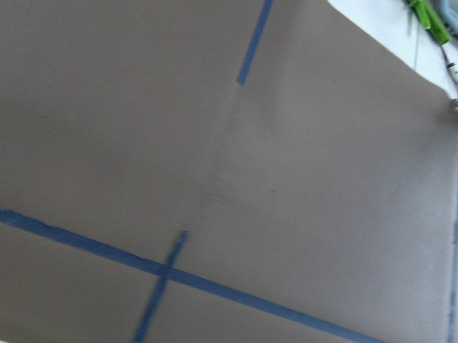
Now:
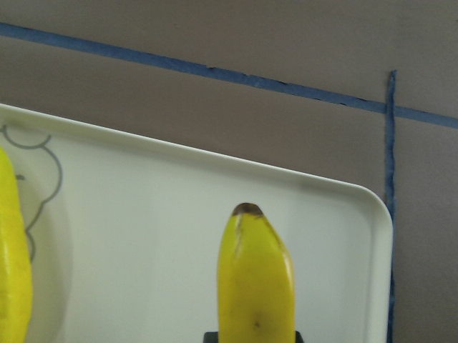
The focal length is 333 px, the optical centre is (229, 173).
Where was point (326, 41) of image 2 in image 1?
[142, 193]
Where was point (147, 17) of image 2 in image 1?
out of view
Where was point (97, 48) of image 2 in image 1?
out of view
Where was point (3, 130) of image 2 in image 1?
out of view
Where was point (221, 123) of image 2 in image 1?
out of view
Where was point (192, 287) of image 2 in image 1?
out of view
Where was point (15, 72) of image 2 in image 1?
out of view
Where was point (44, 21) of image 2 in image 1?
out of view
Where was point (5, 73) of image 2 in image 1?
out of view
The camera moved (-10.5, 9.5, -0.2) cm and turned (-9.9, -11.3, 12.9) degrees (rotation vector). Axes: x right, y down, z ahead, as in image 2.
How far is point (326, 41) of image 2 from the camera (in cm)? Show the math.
Match in image 1: (142, 193)
Lens distortion: small
With the camera's turn undone = (142, 193) rotated by (9.9, 11.3, -12.9) degrees = (209, 147)
Shift in x = 209 - 326 = -117 px
Pixels from centre = 209 - 229 = -20 px
Depth = (focal length × move right - pixels from centre × move ahead) / shift = (333 × (-10.5) - (-20) × (-0.2)) / (-117) = (-3496.5 - 4) / (-117) = -3500.5 / (-117) = 29.9 cm
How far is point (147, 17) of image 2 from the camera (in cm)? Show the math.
Match in image 1: out of view, so can't triangulate
Estimated depth ≈ 26.2 cm
